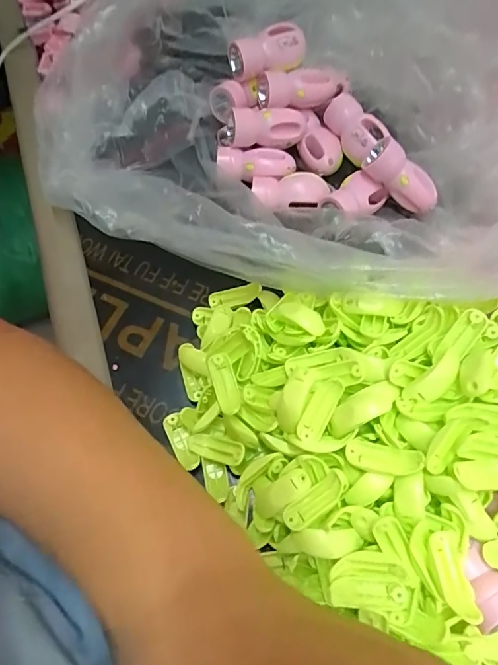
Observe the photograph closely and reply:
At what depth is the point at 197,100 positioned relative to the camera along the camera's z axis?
38.3cm

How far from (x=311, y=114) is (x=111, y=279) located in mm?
231

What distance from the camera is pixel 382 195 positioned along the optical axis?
36.3 cm

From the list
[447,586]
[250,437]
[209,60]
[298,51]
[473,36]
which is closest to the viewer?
[447,586]

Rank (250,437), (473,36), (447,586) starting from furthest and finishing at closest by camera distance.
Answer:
1. (473,36)
2. (250,437)
3. (447,586)

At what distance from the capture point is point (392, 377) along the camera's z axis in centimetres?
25.3

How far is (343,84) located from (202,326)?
0.868ft

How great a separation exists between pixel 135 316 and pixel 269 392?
130mm

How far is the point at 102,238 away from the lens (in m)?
0.371

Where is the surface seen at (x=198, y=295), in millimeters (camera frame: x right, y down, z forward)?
(-41, -30, 352)

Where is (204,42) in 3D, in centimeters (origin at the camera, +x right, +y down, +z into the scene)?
(-4.2, -27.1, 40.8)

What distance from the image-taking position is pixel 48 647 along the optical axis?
243 mm

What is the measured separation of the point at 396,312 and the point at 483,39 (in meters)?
0.218

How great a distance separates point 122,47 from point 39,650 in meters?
0.459

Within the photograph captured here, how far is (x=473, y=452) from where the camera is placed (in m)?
0.238

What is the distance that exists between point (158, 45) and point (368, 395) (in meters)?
0.370

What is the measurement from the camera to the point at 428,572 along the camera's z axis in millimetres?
236

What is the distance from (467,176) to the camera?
33.4cm

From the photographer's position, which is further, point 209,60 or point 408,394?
point 209,60

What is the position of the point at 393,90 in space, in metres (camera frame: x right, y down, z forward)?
(0.127, -0.211, 0.381)

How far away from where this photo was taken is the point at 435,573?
0.233 metres

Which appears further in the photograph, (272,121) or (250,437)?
(272,121)

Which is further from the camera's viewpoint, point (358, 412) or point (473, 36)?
point (473, 36)
